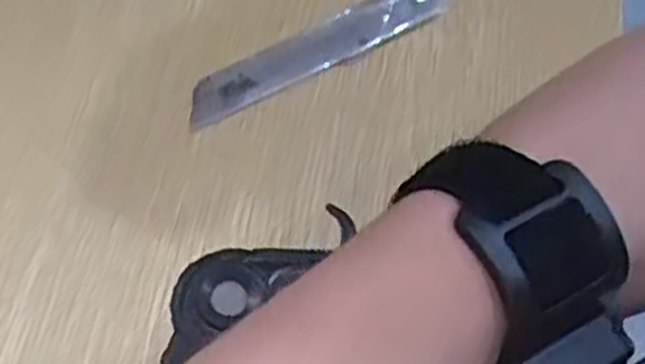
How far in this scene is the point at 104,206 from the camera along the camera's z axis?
0.890ft

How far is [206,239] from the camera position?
267 millimetres

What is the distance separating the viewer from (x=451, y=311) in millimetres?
191

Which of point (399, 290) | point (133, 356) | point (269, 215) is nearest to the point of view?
point (399, 290)

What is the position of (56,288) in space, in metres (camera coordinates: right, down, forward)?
(-0.082, 0.033, 0.258)

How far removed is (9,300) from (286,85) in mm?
115

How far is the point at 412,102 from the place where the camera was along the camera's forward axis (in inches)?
11.62

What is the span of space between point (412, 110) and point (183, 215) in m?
0.087

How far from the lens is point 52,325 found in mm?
252

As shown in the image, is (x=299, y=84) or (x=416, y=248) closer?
(x=416, y=248)

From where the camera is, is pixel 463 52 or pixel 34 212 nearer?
pixel 34 212

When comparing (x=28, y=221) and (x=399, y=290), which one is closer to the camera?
(x=399, y=290)

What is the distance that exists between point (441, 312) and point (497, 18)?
16.0cm

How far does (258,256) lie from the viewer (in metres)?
0.266

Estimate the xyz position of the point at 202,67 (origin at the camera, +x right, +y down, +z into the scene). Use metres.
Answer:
(-0.043, -0.041, 0.299)

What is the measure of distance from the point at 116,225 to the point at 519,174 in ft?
0.426

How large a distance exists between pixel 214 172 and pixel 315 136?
0.123 ft

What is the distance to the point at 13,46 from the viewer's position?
299 millimetres

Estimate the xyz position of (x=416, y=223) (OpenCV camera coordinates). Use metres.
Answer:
(0.022, 0.010, 0.203)

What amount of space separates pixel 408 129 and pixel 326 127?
0.028m

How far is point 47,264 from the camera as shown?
262 millimetres

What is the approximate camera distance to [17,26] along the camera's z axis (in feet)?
0.994

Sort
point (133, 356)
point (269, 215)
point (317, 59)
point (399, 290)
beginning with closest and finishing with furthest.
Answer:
point (399, 290) → point (133, 356) → point (269, 215) → point (317, 59)
